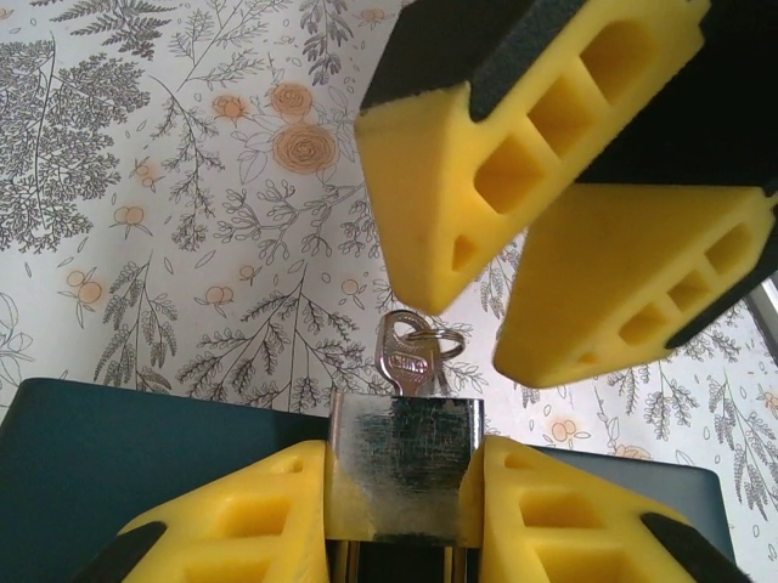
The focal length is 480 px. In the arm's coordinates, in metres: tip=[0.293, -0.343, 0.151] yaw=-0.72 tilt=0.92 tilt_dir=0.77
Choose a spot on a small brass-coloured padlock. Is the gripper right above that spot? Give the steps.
Small brass-coloured padlock: pixel (401, 467)
Spot straight below the gripper: (402, 465)
Gap right in the image ≈ -0.001 m
Gap up in the image ≈ -0.002 m
Image right, in the arm's axes = (cos(yaw), sin(yaw)) = (cos(-0.72), sin(-0.72)) = (0.752, -0.659)
Image up, in the arm's axes = (-sin(yaw), cos(yaw)) = (0.659, 0.752)
Move = gap right · image right + gap up · image up = -0.001 · (0.752, -0.659) + (-0.002) · (0.659, 0.752) = (-0.002, -0.001) m
Target = tip + move = (0.293, -0.343) + (-0.002, -0.001) = (0.291, -0.344) m
Distance to move = √((-0.002)² + (-0.001)²) = 0.002 m
Lined up (within 0.02 m)? 0.002 < 0.02, so yes
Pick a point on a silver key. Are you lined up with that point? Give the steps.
Silver key: pixel (407, 362)
Spot straight below the gripper: (402, 465)
Gap right in the image ≈ 0.001 m
Gap up in the image ≈ 0.019 m
Image right, in the arm's axes = (cos(yaw), sin(yaw)) = (cos(-0.72), sin(-0.72)) = (0.752, -0.659)
Image up, in the arm's axes = (-sin(yaw), cos(yaw)) = (0.659, 0.752)
Move = gap right · image right + gap up · image up = 0.001 · (0.752, -0.659) + 0.019 · (0.659, 0.752) = (0.013, 0.014) m
Target = tip + move = (0.293, -0.343) + (0.013, 0.014) = (0.306, -0.329) m
Distance to move = √(0.013² + 0.014²) = 0.019 m
Lined up (within 0.02 m)? 0.019 < 0.02, so yes
